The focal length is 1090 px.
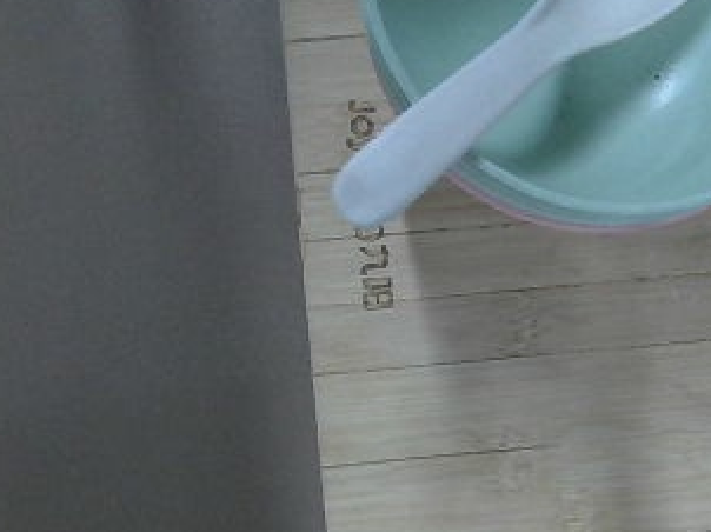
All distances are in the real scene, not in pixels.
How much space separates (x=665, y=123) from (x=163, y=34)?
0.178 meters

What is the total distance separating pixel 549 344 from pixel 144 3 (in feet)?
0.594

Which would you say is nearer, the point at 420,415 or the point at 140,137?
the point at 420,415

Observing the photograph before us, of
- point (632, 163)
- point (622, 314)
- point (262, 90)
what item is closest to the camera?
point (632, 163)

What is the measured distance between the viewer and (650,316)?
357 millimetres

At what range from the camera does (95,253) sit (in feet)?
1.260

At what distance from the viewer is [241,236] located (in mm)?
380

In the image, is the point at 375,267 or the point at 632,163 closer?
the point at 632,163

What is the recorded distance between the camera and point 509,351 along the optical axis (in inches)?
14.17

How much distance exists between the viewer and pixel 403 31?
0.942 ft

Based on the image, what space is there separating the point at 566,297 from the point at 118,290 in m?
0.151

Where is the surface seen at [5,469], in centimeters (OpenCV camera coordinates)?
(-11.6, 6.9, 37.9)

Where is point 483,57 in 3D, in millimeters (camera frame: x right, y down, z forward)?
(32, -51, 269)

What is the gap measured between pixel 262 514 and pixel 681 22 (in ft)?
0.678

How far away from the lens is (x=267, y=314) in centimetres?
37.6

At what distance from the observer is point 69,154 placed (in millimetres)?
389

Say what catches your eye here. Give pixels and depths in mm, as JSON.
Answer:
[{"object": "cutting board", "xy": [690, 431], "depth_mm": 351}]

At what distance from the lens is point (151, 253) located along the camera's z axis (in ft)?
1.254
